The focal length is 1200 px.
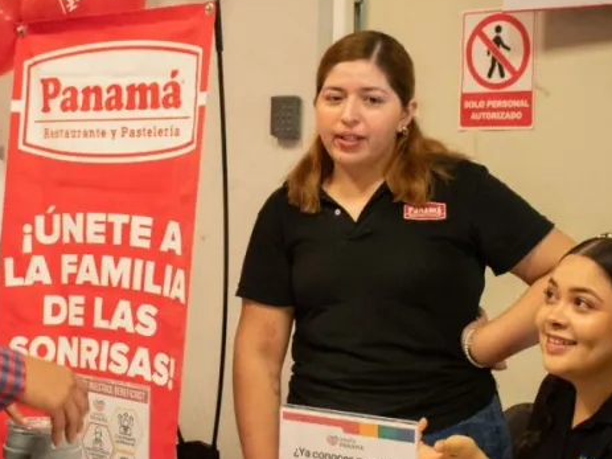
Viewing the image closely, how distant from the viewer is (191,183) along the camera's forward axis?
6.02 feet

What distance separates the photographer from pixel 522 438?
6.34ft

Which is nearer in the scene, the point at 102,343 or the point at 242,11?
the point at 102,343

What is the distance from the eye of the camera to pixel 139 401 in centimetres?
150

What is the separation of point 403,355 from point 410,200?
0.89 ft

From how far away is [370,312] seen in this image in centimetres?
206

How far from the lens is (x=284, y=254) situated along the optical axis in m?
2.18

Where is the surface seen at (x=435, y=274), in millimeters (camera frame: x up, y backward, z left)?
(-77, -2074, -221)

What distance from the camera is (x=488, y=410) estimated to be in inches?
84.0

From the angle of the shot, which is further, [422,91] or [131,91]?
[422,91]

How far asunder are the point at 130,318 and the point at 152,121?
1.03ft

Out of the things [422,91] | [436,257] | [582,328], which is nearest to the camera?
[582,328]

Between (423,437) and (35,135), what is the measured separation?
0.84m

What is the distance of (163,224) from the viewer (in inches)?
73.1

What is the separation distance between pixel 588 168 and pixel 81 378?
202 cm

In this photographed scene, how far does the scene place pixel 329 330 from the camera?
6.84ft

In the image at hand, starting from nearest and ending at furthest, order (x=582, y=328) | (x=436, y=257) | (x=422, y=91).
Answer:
(x=582, y=328)
(x=436, y=257)
(x=422, y=91)

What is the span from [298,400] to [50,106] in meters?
0.67

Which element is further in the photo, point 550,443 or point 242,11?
point 242,11

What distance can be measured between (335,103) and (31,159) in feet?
1.77

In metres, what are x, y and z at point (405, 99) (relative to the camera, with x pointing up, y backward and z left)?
(0.23, -2.18, -0.18)

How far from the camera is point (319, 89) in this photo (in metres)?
2.21

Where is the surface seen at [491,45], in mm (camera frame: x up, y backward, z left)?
(496, -3272, -498)
